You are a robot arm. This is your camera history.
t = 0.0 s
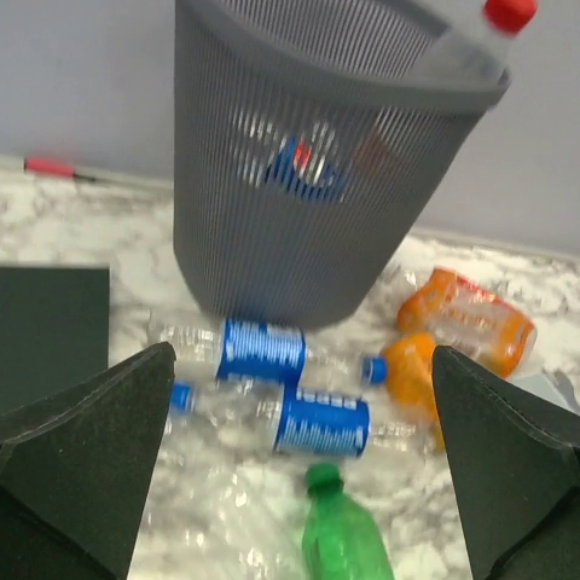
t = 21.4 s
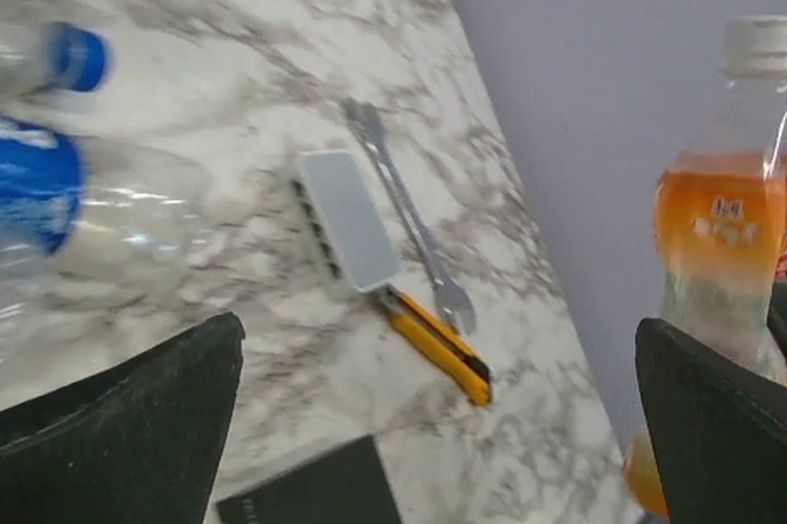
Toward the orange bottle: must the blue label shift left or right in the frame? right
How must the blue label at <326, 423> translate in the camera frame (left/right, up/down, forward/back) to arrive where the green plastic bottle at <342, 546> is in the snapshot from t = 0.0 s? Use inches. right 0.4 inches / down 2.9 inches / back 2.2 inches
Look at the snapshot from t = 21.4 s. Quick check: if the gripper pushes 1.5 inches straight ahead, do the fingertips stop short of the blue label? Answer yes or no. yes
